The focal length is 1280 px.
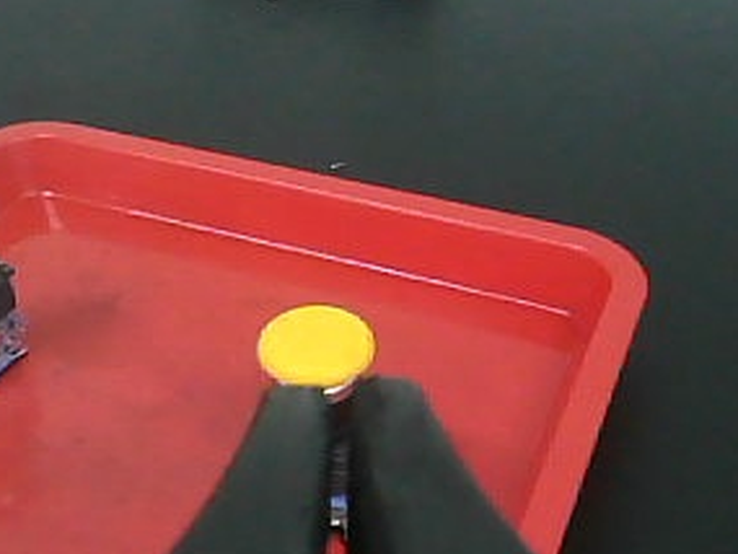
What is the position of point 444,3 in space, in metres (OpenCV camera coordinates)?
(0.049, -0.176, 0.812)

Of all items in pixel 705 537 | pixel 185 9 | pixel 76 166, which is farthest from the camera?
pixel 185 9

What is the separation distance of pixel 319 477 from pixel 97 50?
0.704 metres

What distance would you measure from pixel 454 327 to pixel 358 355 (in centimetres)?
13.5

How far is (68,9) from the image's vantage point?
81.8 cm

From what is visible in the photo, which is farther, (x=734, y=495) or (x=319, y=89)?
(x=319, y=89)

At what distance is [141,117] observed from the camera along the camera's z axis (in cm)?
70.1

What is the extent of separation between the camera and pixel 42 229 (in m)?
0.611

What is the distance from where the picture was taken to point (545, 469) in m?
0.445

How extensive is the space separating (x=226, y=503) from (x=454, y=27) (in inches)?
28.11

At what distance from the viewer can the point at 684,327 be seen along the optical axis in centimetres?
55.2

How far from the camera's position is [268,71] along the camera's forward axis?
74.3 centimetres

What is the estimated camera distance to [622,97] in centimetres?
71.5

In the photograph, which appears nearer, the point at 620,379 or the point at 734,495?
the point at 734,495

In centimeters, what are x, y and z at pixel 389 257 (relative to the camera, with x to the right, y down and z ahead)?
(0.9, -0.9, 57.7)

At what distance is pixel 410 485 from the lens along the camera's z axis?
3.82 inches

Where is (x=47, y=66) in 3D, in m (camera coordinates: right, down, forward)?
(-0.192, -0.126, 0.753)

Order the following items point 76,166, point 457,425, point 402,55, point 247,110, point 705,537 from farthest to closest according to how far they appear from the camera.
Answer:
point 402,55, point 247,110, point 76,166, point 457,425, point 705,537

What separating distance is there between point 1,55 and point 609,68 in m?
0.365

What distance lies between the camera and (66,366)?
0.532 metres

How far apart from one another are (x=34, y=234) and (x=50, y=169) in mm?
37

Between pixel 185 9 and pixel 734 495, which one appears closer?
pixel 734 495
